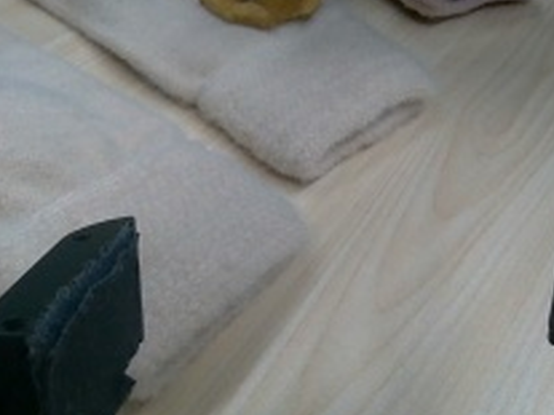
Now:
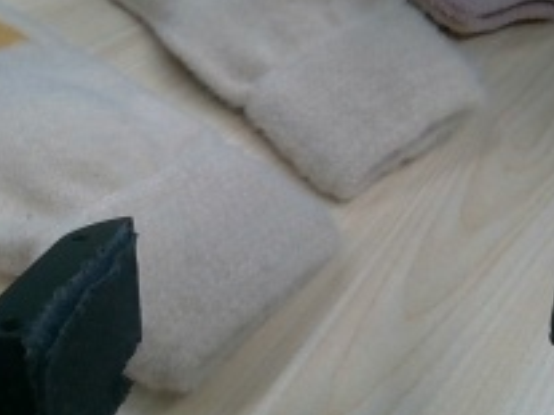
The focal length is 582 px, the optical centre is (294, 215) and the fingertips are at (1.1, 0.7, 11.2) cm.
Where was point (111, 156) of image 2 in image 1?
[64, 156]
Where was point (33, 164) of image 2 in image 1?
out of view
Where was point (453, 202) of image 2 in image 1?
[425, 189]
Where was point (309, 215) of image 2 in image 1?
[272, 209]
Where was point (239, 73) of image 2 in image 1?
[190, 69]
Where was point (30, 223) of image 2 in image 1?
out of view
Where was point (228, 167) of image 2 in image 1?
[189, 162]
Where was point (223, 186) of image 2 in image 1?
[183, 182]
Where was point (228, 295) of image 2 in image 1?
[188, 297]
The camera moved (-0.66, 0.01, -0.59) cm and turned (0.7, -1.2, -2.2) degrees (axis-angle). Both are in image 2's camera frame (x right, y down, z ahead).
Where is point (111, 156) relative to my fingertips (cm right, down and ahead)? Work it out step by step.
Match in image 1: (64, 156)
Lens distortion: small
Without the rotation = (64, 156) rotated by (-0.7, 1.2, 2.2) degrees = (81, 155)
Disparity in x = 81 − 111 = -30 px
Pixels from centre = 81 − 294 = -213 px
Depth = (focal length × move right − pixels from centre × move ahead) / disparity = (582 × (-0.66) − (-213) × (-0.59)) / (-30) = (-384.12 − 125.67) / (-30) = -509.79 / (-30) = 17.0 cm
Right of the camera = (x − centre x) × depth / focal length = (111 − 294) × 17.0 / 582 = -5.3 cm
Down from the camera = (y − centre y) × depth / focal length = (156 − 215) × 17.0 / 582 = -1.7 cm
Offset = (right, down, depth) − fingertips = (-5.3, -1.7, 17.0) − (1.1, 0.7, 11.2) = (-6.4, -2.4, 5.8) cm
Would the fingertips close on that exact spot? no
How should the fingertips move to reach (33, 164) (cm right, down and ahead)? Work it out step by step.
Match in image 1: out of view, so can't triangulate
Depth by eye ≈ 16.0 cm
Right of the camera = (x − centre x) × depth / focal length = (33 − 294) × 16.0 / 582 = -7.2 cm
Down from the camera = (y − centre y) × depth / focal length = (164 − 215) × 16.0 / 582 = -1.4 cm
Offset = (right, down, depth) − fingertips = (-7.2, -1.4, 16.0) − (1.1, 0.7, 11.2) = (-8.3, -2.1, 4.8) cm
Would the fingertips close on that exact spot? no
